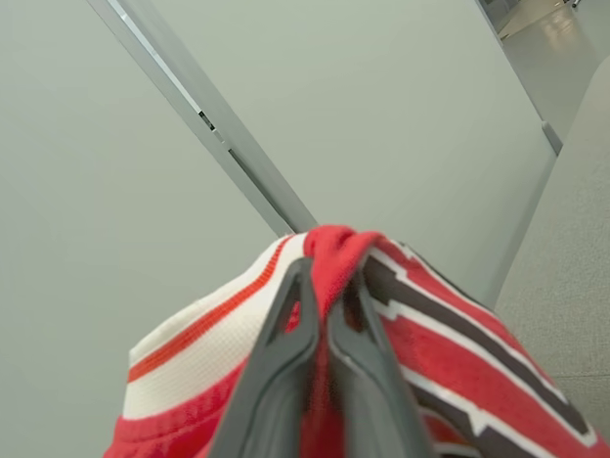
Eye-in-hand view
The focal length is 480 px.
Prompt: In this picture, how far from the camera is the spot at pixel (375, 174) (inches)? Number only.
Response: 38.4

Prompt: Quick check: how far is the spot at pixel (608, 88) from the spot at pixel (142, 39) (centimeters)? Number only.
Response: 90.5

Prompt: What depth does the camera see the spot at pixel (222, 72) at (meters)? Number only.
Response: 0.798

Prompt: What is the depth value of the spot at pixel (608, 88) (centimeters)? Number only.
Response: 98.3

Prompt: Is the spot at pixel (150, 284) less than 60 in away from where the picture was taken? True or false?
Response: True.

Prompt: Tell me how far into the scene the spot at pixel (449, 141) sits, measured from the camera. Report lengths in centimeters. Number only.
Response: 113.5

